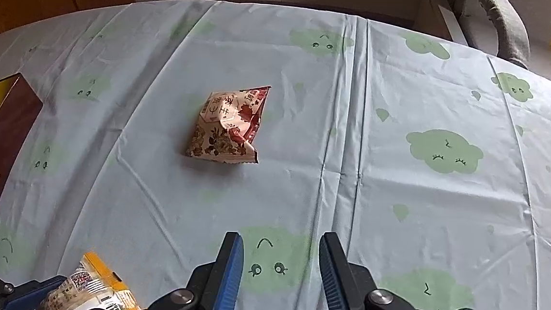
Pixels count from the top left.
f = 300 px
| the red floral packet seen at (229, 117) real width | 1.8 inches. |
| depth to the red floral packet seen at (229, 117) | 8.2 inches. |
